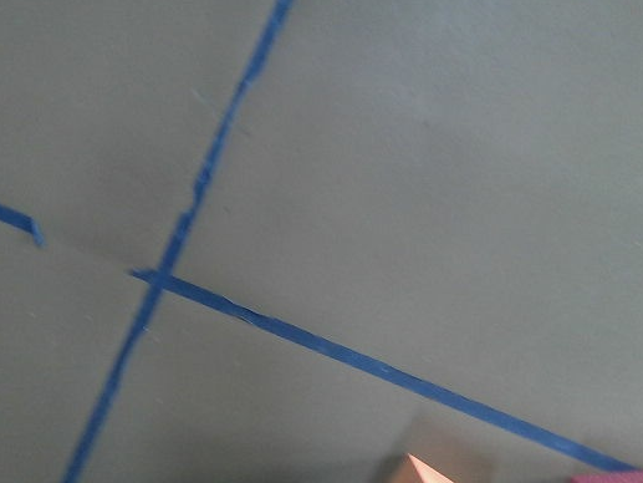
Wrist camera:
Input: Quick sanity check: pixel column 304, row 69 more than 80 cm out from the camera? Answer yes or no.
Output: No.
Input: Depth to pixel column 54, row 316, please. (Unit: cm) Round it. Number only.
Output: 35
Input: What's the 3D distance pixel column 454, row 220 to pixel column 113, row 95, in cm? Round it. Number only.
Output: 23
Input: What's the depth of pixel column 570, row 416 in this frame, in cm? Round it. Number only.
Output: 37
